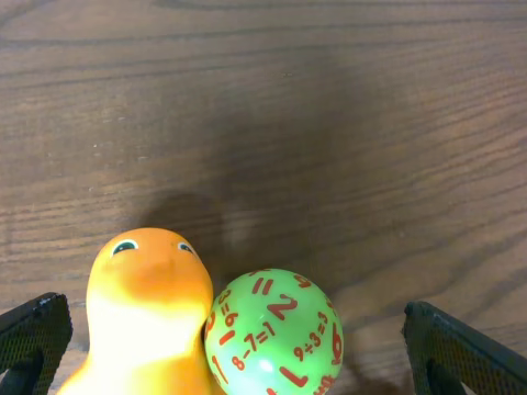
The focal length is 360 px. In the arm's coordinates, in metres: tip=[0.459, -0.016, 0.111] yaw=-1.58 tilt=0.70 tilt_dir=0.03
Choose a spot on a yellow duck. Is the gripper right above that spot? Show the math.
Yellow duck: pixel (150, 285)
Spot straight below the gripper: (238, 314)
Error right in the picture ≈ -0.038 m
Error up in the picture ≈ 0.012 m
Picture right, in the arm's axes = (cos(yaw), sin(yaw)) = (cos(-1.58), sin(-1.58)) = (-0.009, -1.000)
Picture up, in the arm's axes = (-sin(yaw), cos(yaw)) = (1.000, -0.009)
Move = error right · picture right + error up · picture up = -0.038 · (-0.009, -1.000) + 0.012 · (1.000, -0.009) = (0.012, 0.038) m
Goal = tip + move = (0.459, -0.016) + (0.012, 0.038) = (0.471, 0.022) m
Length of the move = √(0.012² + 0.038²) = 0.040 m
Lined up (within 0.02 m)? 0.040 ≥ 0.02, so no
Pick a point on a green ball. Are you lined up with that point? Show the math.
Green ball: pixel (275, 346)
Spot straight below the gripper: (238, 314)
Error right in the picture ≈ 0.015 m
Error up in the picture ≈ -0.012 m
Picture right, in the arm's axes = (cos(yaw), sin(yaw)) = (cos(-1.58), sin(-1.58)) = (-0.009, -1.000)
Picture up, in the arm's axes = (-sin(yaw), cos(yaw)) = (1.000, -0.009)
Move = error right · picture right + error up · picture up = 0.015 · (-0.009, -1.000) + (-0.012) · (1.000, -0.009) = (-0.012, -0.015) m
Goal = tip + move = (0.459, -0.016) + (-0.012, -0.015) = (0.447, -0.031) m
Length of the move = √((-0.012)² + (-0.015)²) = 0.019 m
Lined up (within 0.02 m)? 0.019 < 0.02, so yes
